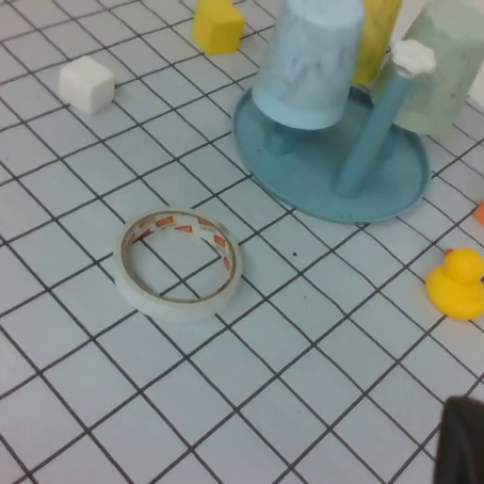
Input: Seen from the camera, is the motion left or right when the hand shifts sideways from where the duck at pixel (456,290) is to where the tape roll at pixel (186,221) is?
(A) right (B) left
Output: B
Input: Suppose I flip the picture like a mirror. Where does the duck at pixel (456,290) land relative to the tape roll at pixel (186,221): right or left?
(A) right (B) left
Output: B
